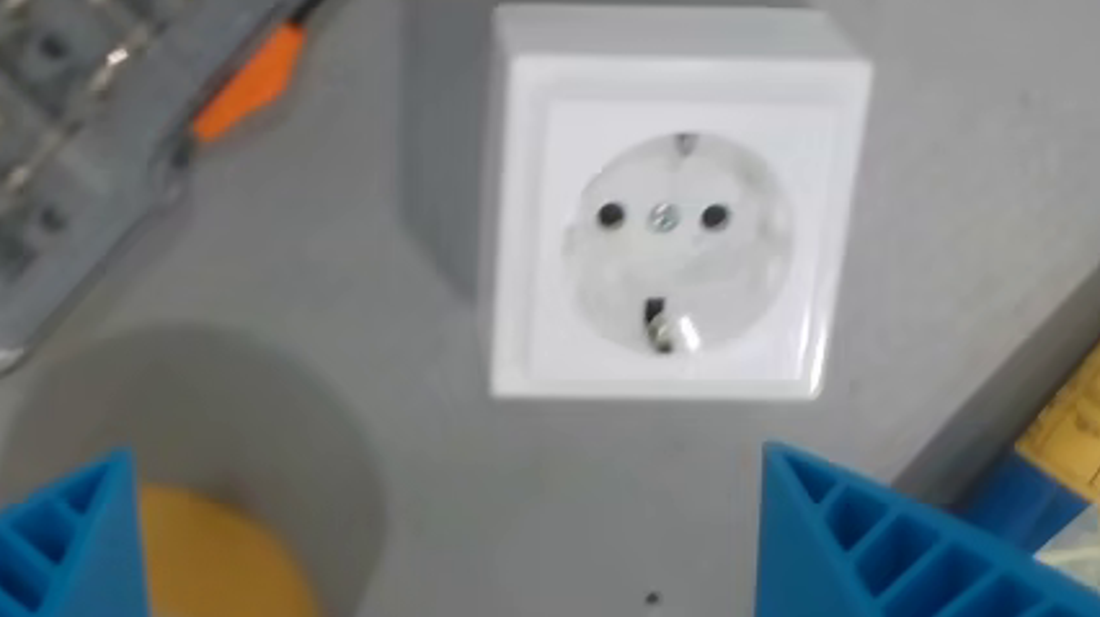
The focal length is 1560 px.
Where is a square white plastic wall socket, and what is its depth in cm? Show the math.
Position in the image: (675, 145)
Opposite edges: (671, 397), (679, 10)
Span in the image = √((679 - 671)² + (397 - 10)²) = 387 px
Physical span ≈ 7.2 cm
Depth = focal length × physical span / span in the image = 1560 × 7.2 / 387 = 29.0 cm
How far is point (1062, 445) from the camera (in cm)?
32.2
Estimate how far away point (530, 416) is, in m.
0.34
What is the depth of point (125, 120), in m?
0.29
